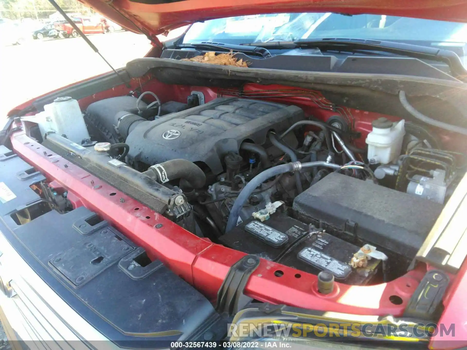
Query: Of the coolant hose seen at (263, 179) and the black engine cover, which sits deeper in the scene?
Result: black engine cover
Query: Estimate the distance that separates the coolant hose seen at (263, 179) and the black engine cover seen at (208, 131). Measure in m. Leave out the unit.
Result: 0.32
